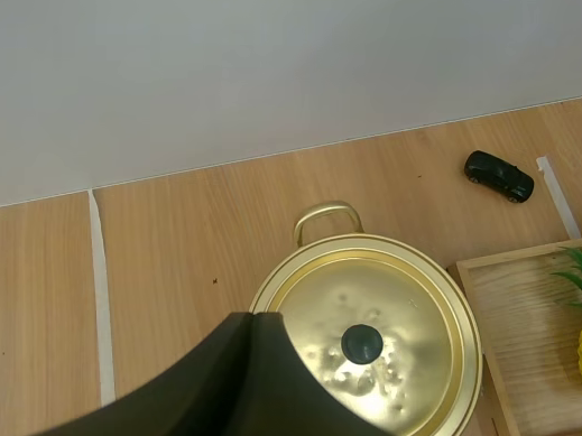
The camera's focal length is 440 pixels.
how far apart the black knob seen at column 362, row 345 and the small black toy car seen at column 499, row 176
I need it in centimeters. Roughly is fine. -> 23 centimeters
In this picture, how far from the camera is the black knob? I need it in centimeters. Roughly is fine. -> 29 centimeters
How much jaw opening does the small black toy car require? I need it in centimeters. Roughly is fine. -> 3 centimeters
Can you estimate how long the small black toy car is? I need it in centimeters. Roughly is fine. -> 7 centimeters
